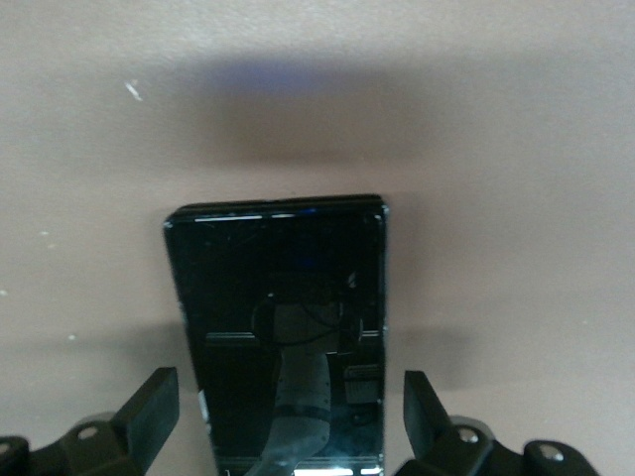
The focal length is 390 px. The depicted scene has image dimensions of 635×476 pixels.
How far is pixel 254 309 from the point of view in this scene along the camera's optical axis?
131mm

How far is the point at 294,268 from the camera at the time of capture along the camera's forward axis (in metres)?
0.126

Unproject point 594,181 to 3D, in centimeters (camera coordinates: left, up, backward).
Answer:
(-9.2, 1.9, -12.8)

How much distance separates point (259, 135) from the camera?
0.120 meters

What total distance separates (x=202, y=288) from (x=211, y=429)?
0.065m

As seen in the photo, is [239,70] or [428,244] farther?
[428,244]

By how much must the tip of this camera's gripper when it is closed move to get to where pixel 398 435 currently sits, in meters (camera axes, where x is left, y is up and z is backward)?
(-0.046, -0.029, -0.009)

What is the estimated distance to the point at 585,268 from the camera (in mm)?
141

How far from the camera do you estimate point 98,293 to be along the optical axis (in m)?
0.140

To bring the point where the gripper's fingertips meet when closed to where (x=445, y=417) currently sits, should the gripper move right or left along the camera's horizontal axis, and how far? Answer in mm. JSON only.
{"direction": "right", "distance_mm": 49}

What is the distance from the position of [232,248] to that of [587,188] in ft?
0.395

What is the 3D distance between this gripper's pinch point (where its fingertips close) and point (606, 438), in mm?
147

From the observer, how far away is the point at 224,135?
11.9 centimetres

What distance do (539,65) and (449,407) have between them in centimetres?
13.6

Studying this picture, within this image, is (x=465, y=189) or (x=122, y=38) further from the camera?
(x=465, y=189)

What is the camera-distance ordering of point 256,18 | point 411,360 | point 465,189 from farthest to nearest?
point 411,360, point 465,189, point 256,18

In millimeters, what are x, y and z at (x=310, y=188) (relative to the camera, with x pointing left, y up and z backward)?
(3, 17, -127)

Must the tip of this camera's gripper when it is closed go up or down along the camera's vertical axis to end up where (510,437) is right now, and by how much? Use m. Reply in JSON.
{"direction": "down", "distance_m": 0.031}

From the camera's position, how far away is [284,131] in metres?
0.119

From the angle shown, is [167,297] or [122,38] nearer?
[122,38]

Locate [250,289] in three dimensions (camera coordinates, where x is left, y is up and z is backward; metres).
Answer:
(0.023, -0.017, -0.129)

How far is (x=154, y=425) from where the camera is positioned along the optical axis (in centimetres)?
12.8

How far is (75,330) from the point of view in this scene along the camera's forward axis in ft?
0.479

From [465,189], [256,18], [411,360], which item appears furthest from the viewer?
[411,360]

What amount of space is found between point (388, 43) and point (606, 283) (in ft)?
0.392

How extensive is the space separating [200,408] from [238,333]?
0.131 ft

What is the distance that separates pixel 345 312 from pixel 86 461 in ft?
0.271
